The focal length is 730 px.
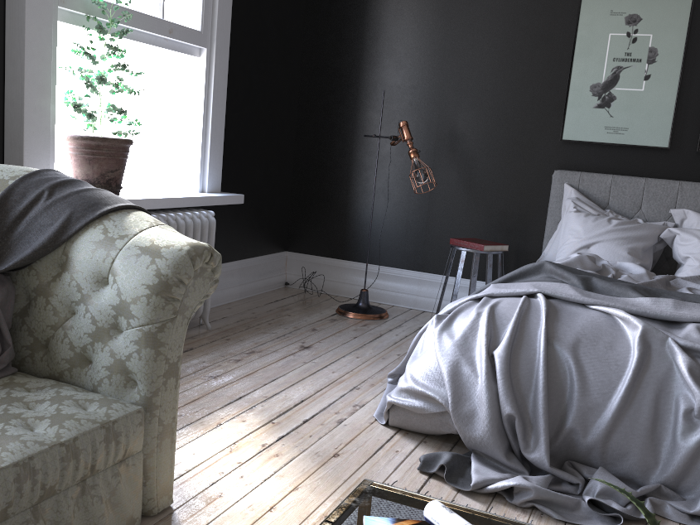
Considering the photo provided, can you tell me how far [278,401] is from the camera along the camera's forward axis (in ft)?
12.4

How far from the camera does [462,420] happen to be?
10.4ft

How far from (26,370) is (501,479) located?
188 centimetres

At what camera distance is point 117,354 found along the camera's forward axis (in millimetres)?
2446

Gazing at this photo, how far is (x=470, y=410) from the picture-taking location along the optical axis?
10.5 ft

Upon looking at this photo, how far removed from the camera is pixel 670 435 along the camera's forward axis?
3021mm

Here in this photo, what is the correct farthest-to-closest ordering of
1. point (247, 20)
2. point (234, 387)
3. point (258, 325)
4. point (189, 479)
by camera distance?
point (247, 20), point (258, 325), point (234, 387), point (189, 479)

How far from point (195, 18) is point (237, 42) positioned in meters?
0.69

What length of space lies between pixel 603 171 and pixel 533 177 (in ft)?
1.74

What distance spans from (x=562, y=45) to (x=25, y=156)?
13.2ft

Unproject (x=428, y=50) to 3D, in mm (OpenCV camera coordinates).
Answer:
(649, -1754, 6118)

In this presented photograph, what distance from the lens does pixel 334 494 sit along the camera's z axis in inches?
110

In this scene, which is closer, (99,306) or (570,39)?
(99,306)

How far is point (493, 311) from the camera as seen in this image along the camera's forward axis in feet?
11.5

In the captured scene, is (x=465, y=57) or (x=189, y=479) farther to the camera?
(x=465, y=57)

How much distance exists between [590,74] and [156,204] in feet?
11.1

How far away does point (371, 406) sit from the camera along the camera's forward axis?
382 cm

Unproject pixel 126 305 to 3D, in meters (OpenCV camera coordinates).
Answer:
(-0.74, 0.14, 2.43)

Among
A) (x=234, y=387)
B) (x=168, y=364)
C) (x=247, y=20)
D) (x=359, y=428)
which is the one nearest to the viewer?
(x=168, y=364)

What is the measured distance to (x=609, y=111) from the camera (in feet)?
18.3

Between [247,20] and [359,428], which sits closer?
[359,428]

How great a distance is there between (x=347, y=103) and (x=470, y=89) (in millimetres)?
1091

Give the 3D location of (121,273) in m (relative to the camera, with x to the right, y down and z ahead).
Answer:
(-0.77, 0.04, 2.46)
